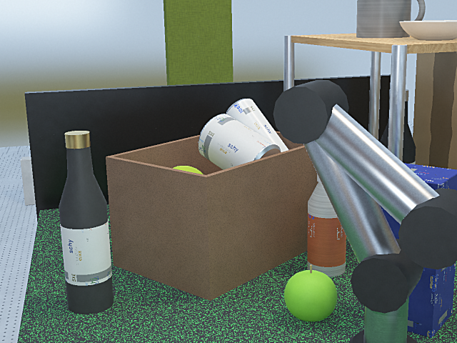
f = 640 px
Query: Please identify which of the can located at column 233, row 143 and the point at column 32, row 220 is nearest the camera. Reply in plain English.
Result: Should be the can located at column 233, row 143.
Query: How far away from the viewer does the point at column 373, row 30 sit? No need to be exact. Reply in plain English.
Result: It's 1.07 meters away.
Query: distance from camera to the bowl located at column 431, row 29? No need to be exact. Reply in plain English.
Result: I'd estimate 0.94 meters.
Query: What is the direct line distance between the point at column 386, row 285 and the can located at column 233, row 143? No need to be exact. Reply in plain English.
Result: They're about 0.37 meters apart.
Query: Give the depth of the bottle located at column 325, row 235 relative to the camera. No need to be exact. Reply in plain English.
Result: Close to 0.91 meters.
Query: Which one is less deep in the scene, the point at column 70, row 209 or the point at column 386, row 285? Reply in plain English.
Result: That's the point at column 386, row 285.
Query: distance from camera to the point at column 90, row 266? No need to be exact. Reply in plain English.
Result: Roughly 0.81 meters.
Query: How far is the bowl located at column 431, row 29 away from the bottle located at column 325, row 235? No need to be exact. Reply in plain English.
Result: The distance is about 0.34 meters.
